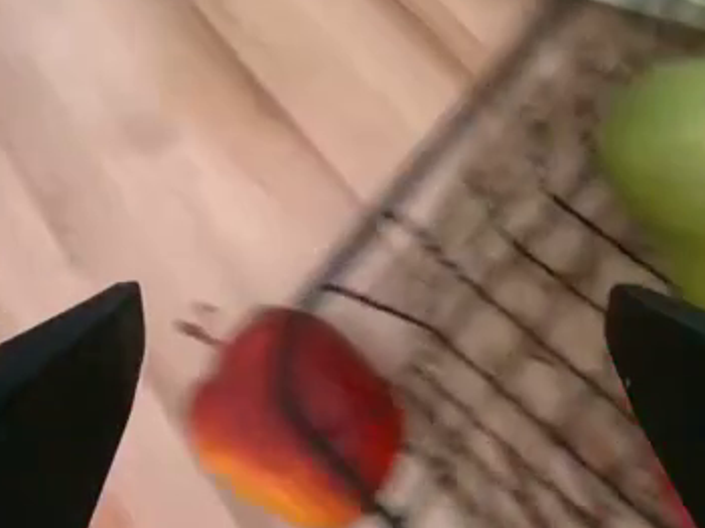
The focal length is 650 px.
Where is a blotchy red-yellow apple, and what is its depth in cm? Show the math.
Position in the image: (254, 450)
Edge pixels: (247, 499), (350, 344)
Apparent span = √((350 − 247)² + (499 − 344)²) = 186 px
Real span ≈ 6.8 cm
Depth = focal length × real span / apparent span = 650 × 6.8 / 186 = 23.8 cm
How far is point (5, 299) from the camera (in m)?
0.350
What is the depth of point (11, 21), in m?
0.382
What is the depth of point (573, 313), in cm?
27.3
